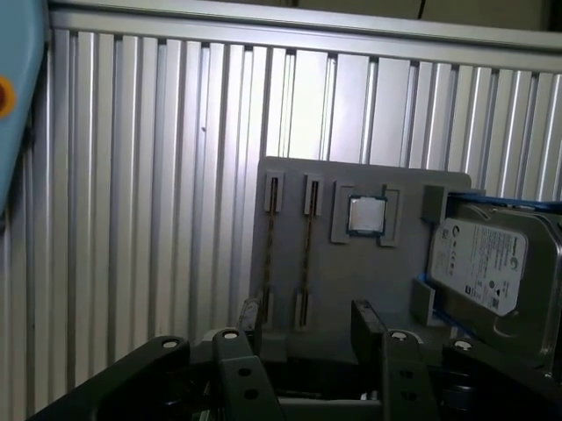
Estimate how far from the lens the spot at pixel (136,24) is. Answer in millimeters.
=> 312 mm
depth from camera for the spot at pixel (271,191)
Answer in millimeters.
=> 310 mm
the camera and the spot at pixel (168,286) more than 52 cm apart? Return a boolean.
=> false
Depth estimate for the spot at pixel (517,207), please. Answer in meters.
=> 0.229 m
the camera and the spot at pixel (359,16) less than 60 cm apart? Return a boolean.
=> true
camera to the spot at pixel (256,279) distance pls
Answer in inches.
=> 13.1 in
